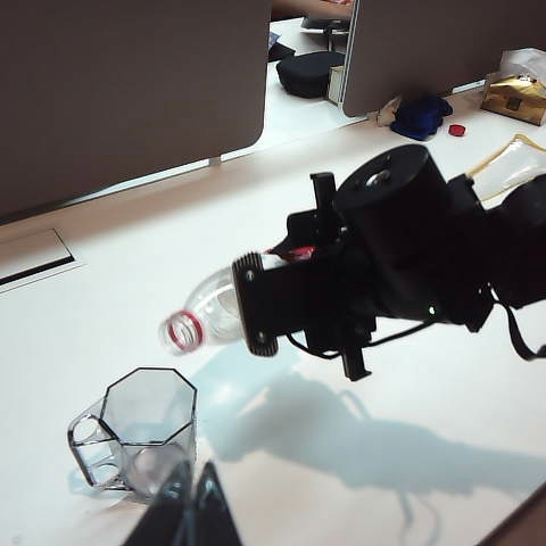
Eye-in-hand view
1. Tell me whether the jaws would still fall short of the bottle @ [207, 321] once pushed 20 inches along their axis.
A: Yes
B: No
B
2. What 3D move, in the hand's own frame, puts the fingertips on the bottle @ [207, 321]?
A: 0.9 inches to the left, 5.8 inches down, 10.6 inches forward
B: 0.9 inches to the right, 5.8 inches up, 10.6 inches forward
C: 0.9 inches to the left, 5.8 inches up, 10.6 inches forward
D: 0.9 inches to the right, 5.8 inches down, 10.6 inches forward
A
